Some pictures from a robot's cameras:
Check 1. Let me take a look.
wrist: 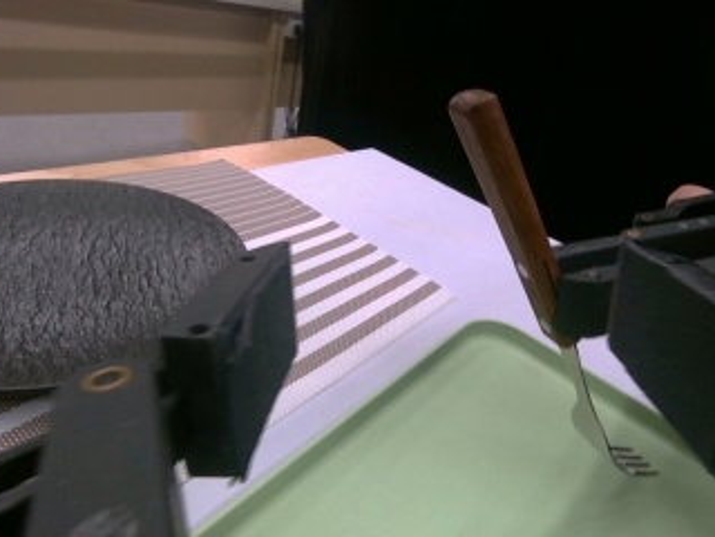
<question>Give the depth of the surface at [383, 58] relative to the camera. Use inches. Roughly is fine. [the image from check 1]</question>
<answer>53 in</answer>
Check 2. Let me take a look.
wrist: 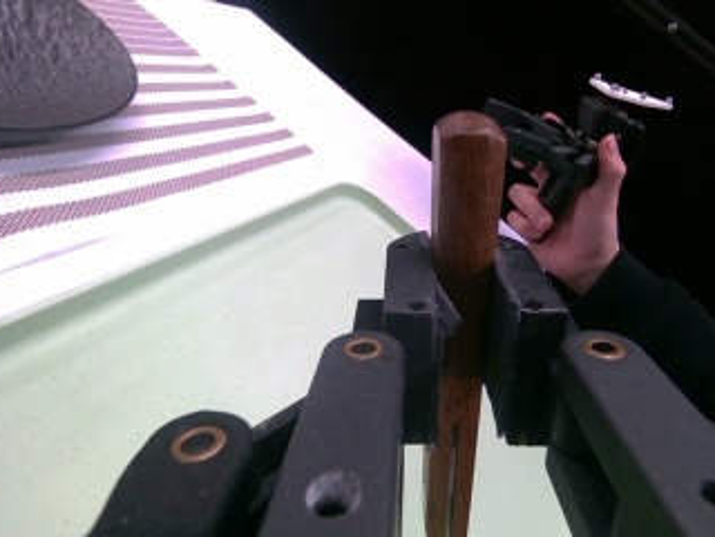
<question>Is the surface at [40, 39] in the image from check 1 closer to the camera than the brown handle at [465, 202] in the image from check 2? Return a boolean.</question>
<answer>false</answer>
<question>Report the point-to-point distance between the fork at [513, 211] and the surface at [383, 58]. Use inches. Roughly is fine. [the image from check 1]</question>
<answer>52 in</answer>
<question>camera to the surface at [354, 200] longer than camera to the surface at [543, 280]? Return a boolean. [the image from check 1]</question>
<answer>true</answer>
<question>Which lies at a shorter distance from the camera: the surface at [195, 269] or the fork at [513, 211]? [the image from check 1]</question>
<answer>the fork at [513, 211]</answer>
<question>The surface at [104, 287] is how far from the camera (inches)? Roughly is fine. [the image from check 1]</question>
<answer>12 in</answer>
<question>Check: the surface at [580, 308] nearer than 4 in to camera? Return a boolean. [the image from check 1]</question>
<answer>false</answer>
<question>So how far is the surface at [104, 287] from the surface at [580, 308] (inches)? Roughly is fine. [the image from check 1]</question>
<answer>11 in</answer>
